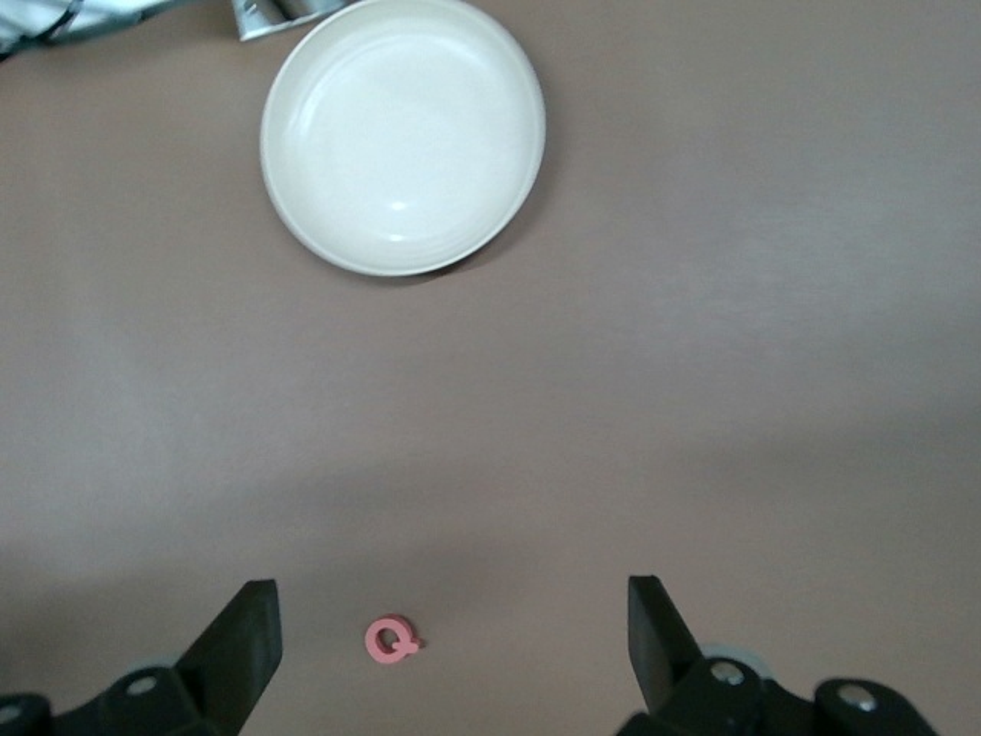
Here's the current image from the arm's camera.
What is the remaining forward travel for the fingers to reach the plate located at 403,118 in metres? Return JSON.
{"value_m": 0.295}

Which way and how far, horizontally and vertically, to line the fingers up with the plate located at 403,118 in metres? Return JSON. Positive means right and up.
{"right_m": -0.052, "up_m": 0.211}

